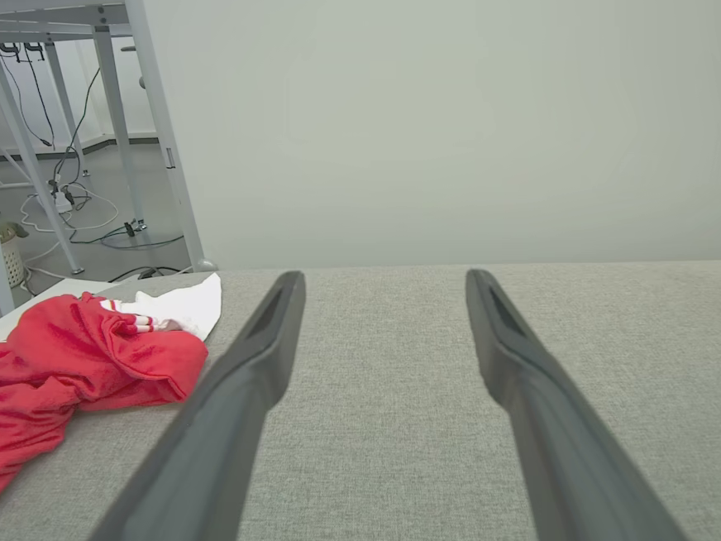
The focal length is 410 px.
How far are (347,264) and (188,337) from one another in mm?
443

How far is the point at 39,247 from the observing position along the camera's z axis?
4.667 ft

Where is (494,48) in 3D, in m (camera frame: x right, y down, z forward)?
(0.188, -0.312, 0.546)

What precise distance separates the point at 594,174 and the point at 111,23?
1.412 meters

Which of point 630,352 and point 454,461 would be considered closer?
point 454,461

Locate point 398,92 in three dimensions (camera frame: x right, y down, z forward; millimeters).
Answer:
(56, -265, 586)

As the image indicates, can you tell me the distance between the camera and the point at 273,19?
551mm

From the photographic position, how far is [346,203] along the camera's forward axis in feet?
2.236

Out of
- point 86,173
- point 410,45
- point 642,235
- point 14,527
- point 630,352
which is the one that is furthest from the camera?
point 86,173

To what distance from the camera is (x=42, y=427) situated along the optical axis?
265 millimetres

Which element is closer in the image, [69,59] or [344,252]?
[344,252]

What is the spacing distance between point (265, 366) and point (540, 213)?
0.675 m

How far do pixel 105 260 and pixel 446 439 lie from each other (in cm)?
141.0

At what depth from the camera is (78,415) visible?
0.970ft

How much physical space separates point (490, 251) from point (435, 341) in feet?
1.350

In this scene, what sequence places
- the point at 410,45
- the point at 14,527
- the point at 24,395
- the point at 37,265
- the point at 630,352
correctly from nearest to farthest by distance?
the point at 14,527, the point at 24,395, the point at 630,352, the point at 410,45, the point at 37,265

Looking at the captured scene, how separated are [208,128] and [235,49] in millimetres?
129

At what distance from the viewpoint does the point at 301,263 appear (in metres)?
0.746

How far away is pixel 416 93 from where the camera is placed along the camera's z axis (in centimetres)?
58.5

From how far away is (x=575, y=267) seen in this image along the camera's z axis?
46.4 centimetres

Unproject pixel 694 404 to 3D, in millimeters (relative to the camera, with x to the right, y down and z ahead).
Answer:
(230, 92, 269)

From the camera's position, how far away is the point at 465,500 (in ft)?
0.743

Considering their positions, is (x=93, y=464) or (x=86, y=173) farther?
(x=86, y=173)
